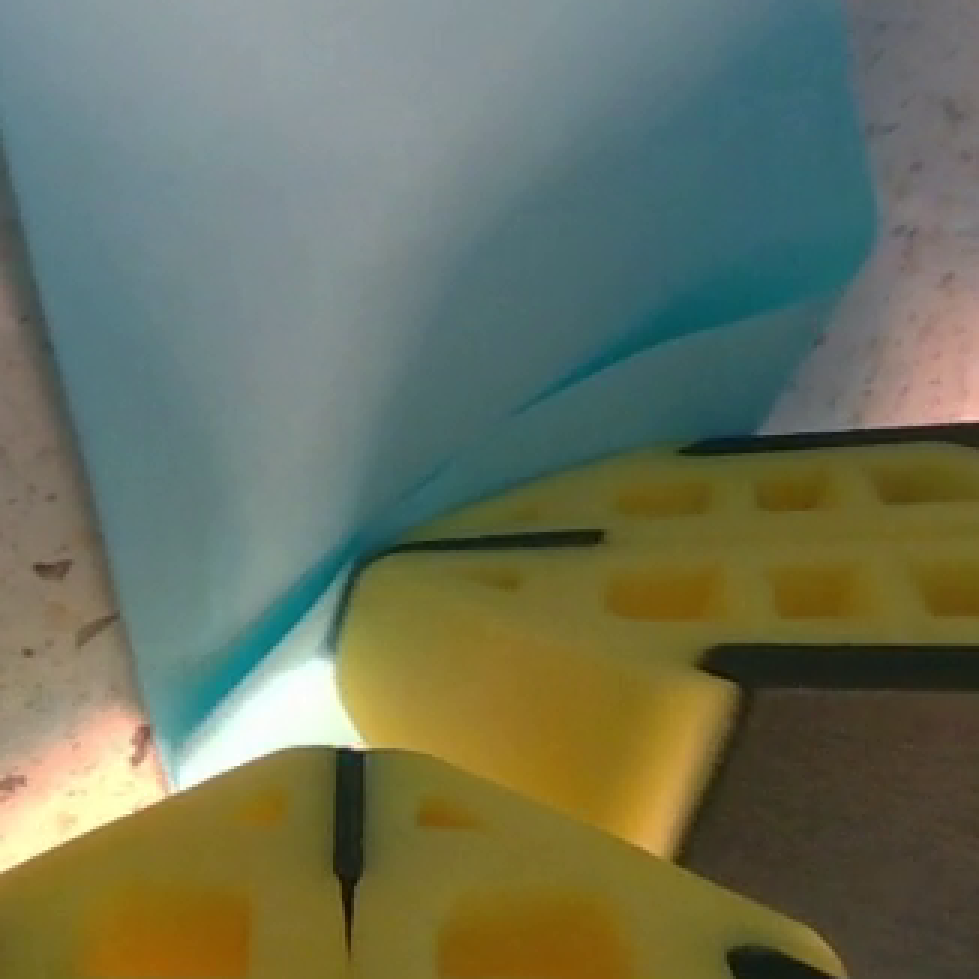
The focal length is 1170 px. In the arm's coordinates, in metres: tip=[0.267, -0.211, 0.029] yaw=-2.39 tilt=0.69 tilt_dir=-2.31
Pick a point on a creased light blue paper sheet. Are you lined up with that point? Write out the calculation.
Creased light blue paper sheet: at (406, 4)
Going straight down, the gripper lands at: (222, 689)
Gap right in the picture: about 0.019 m
Gap up in the picture: about 0.059 m
Picture right, in the arm's axes = (cos(yaw), sin(yaw)) = (cos(-2.39), sin(-2.39)) = (-0.731, -0.683)
Picture up, in the arm's axes = (-sin(yaw), cos(yaw)) = (0.683, -0.731)
Move = gap right * picture right + gap up * picture up = 0.019 * (-0.731, -0.683) + 0.059 * (0.683, -0.731) = (0.026, -0.056) m
Goal = tip + move = (0.267, -0.211) + (0.026, -0.056) = (0.293, -0.267) m
Length of the move = sqrt(0.026^2 + (-0.056)^2) = 0.062 m
Lined up (within 0.02 m)? 0.062 >= 0.02, so no
